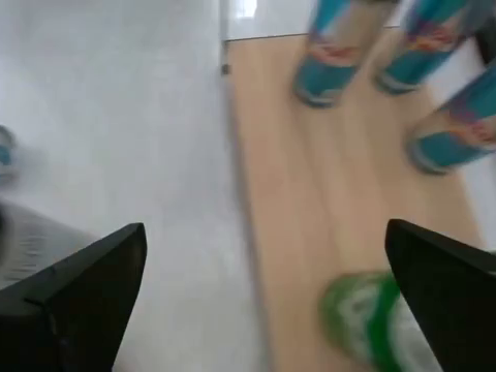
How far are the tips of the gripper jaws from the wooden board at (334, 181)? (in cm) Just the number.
20.6

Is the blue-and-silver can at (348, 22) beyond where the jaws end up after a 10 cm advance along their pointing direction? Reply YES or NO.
YES

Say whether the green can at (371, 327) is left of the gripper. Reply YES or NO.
NO

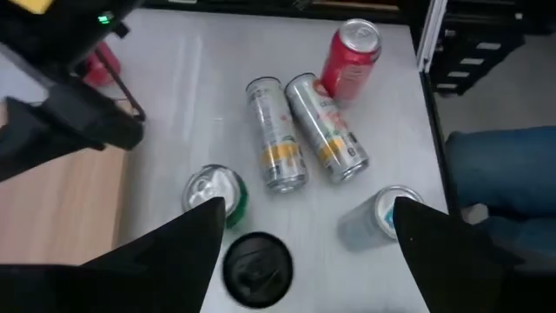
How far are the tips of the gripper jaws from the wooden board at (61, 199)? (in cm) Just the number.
34.5

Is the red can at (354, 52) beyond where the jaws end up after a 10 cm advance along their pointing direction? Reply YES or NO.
YES

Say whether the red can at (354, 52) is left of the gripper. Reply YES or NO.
NO

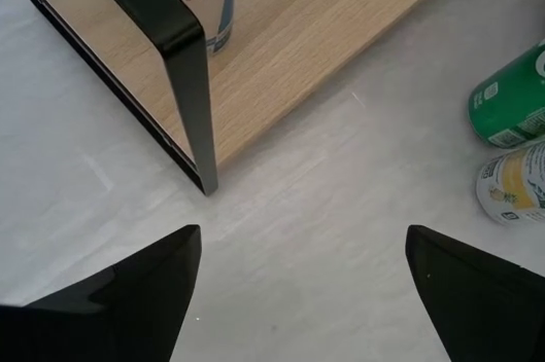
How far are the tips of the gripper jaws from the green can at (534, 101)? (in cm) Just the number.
21.6

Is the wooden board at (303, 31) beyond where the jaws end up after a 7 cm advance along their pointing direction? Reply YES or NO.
YES

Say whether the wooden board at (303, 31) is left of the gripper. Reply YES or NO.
NO

